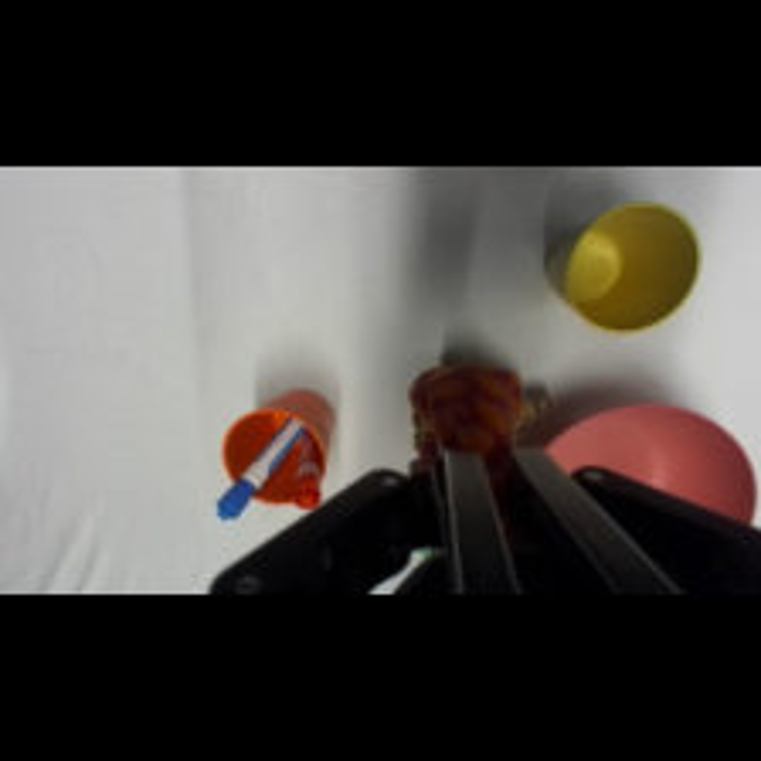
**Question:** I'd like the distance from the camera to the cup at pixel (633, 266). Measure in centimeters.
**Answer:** about 30.6 cm

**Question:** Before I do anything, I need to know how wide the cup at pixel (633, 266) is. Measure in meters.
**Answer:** about 0.097 m

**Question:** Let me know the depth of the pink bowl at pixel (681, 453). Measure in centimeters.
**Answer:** about 34.2 cm

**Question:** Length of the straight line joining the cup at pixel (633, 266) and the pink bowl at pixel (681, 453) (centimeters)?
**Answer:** about 16.2 cm

